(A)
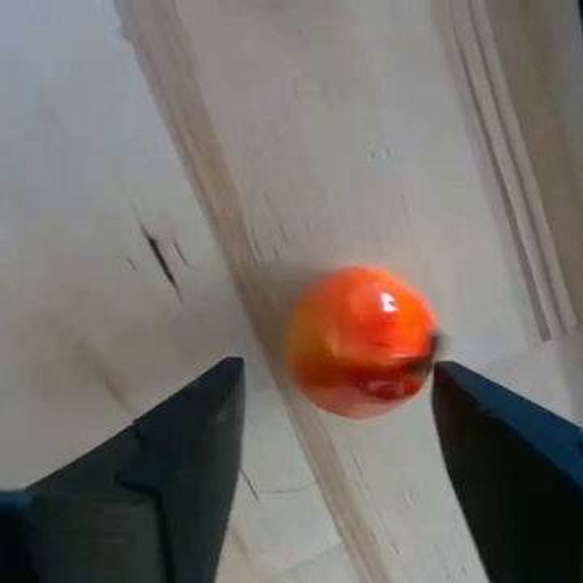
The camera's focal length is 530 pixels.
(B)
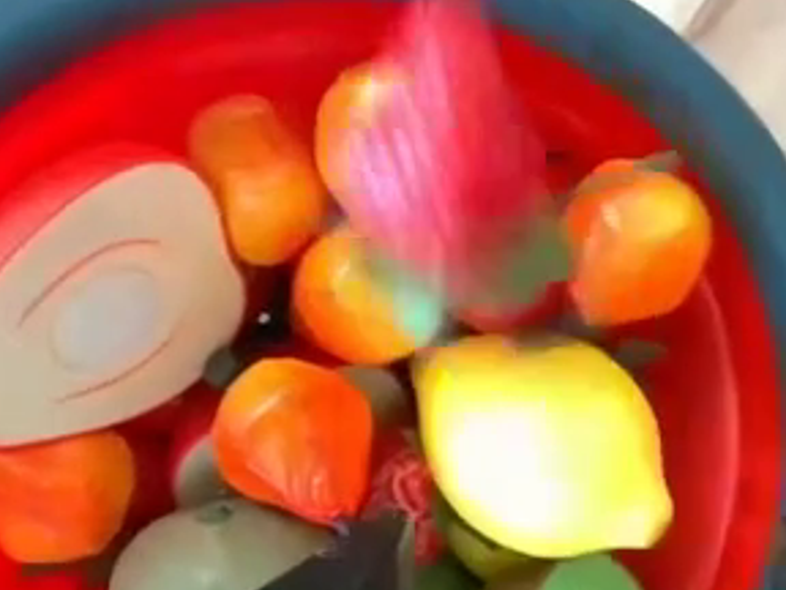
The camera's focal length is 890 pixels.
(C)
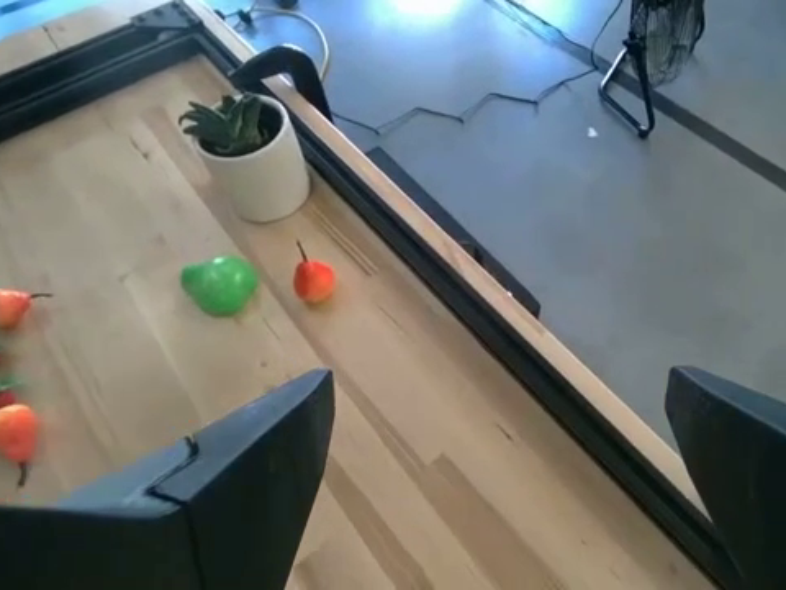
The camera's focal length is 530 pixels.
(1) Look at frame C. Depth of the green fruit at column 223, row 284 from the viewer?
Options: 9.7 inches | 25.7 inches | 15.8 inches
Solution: 15.8 inches
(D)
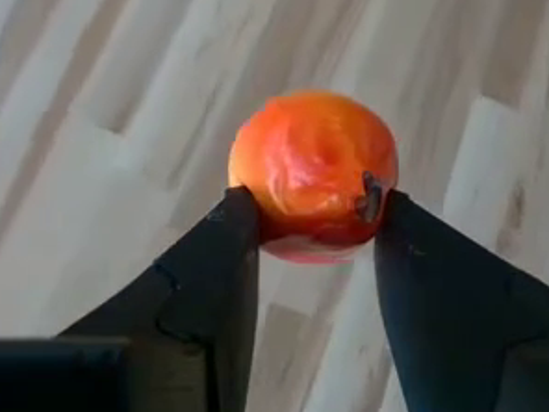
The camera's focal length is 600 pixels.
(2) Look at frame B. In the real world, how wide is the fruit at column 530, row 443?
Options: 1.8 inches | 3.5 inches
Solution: 1.8 inches
